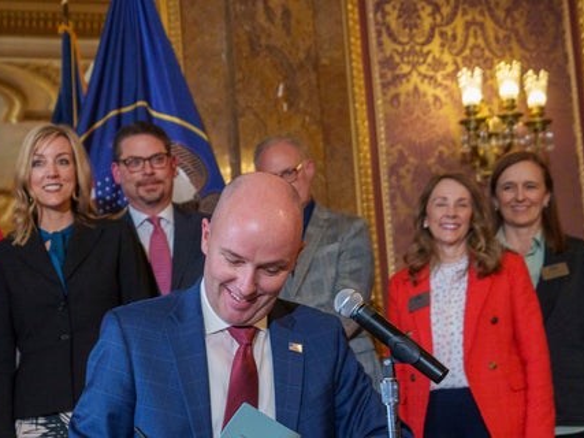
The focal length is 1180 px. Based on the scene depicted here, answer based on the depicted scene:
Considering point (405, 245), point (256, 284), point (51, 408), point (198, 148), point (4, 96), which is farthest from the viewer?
point (4, 96)

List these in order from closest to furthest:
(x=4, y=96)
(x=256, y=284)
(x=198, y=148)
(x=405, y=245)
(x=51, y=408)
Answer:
(x=256, y=284) → (x=51, y=408) → (x=198, y=148) → (x=405, y=245) → (x=4, y=96)

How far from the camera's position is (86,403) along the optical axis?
238cm

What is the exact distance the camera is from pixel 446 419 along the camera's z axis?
13.0 feet

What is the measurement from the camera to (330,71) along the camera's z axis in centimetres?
628

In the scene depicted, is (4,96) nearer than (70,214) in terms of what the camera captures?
No

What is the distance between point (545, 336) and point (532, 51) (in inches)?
121

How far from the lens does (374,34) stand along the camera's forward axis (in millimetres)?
6485

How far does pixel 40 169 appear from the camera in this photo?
4.00m

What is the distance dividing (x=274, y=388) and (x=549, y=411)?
172 centimetres

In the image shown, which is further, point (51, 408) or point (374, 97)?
point (374, 97)

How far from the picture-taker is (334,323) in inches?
105

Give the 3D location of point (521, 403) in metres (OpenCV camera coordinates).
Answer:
(0.78, 0.62, 4.00)

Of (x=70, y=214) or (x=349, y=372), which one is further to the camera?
(x=70, y=214)

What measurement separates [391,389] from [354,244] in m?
2.17

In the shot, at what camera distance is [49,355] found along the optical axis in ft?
12.3

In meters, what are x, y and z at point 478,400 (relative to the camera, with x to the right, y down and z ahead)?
(0.62, 0.60, 3.93)

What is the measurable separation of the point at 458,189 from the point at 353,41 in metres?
2.32

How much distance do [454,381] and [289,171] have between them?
1056 mm

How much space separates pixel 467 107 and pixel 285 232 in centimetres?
420

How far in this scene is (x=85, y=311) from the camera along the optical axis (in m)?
3.84

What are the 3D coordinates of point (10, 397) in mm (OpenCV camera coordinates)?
(-897, 568, 3731)

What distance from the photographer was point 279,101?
6.08 meters
